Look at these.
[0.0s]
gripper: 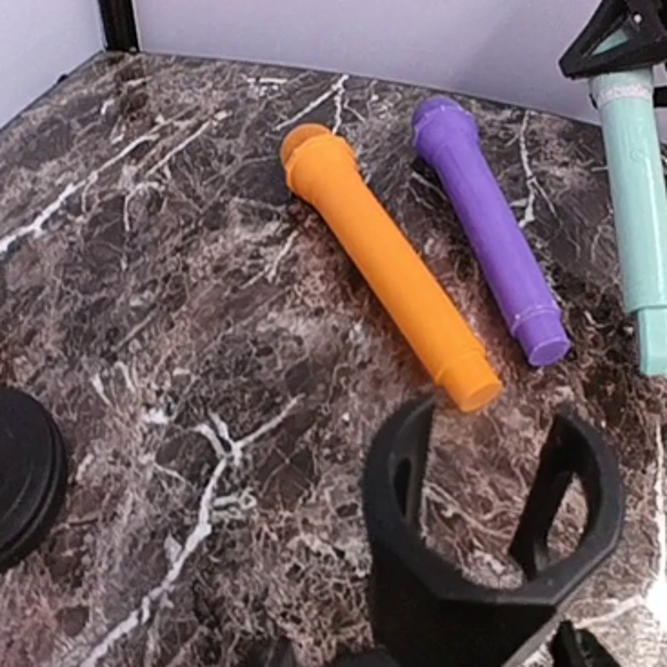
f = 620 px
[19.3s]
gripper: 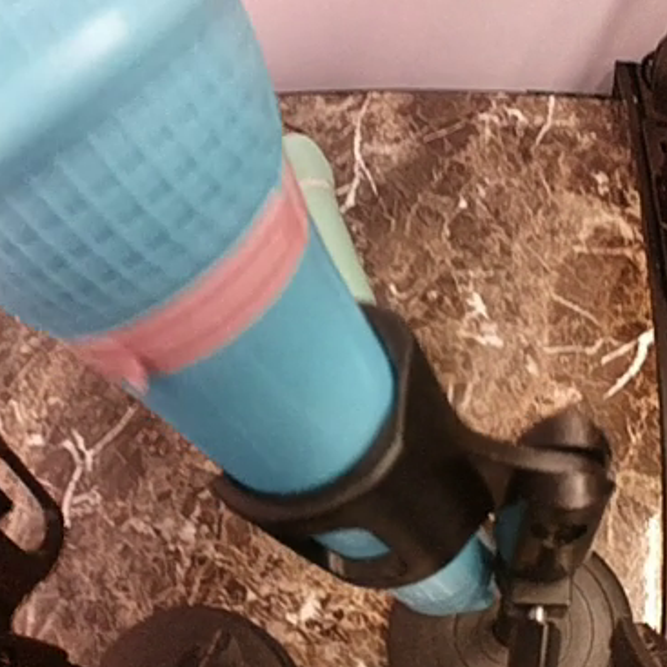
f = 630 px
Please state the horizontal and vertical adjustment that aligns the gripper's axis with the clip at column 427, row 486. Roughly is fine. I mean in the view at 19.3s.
right by 0 cm, up by 2 cm
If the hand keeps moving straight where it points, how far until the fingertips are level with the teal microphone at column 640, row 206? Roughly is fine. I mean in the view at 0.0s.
approx. 26 cm
